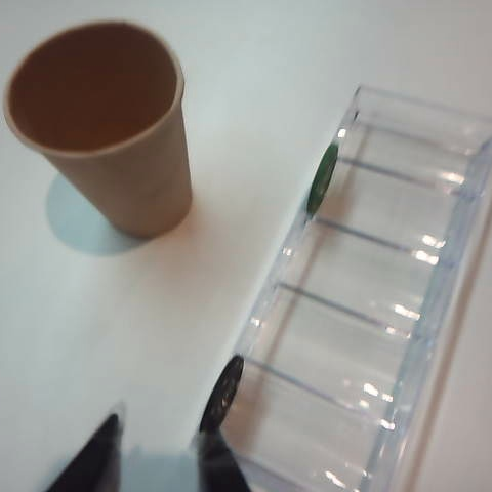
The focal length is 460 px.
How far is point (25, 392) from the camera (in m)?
0.23
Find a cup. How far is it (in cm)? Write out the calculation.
Pixel: (92, 97)
Edges: (41, 44), (190, 180)
Size in pixels = √((190 - 41)² + (180 - 44)²) = 202 px
Real size ≈ 9.2 cm
Depth = focal length · real size / size in pixels = 460 · 9.2 / 202 = 21.0 cm
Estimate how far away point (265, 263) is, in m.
0.25
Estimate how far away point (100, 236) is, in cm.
26.7
